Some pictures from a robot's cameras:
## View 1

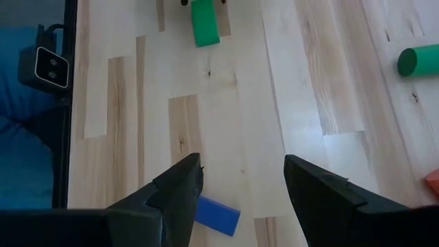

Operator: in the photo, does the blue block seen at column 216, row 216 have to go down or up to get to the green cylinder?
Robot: up
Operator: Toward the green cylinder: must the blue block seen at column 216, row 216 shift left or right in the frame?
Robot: right
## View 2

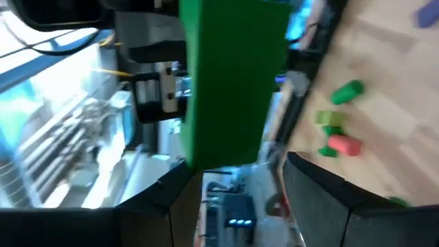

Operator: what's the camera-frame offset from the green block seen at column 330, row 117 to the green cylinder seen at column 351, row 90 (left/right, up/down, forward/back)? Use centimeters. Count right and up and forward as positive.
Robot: 1.1, 4.7, -5.5
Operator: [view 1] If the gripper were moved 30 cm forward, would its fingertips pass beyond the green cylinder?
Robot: Yes
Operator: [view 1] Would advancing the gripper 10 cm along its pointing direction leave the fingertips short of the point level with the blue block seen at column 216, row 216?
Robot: No
